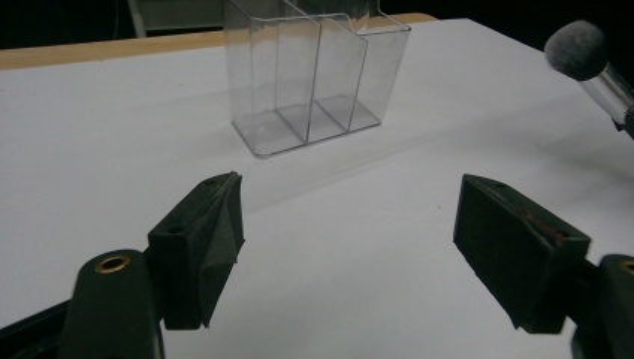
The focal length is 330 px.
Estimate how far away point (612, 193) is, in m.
0.27
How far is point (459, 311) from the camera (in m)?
0.18
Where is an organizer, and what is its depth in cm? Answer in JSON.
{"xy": [316, 50], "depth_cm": 20.6}
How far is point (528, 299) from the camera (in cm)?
7.1
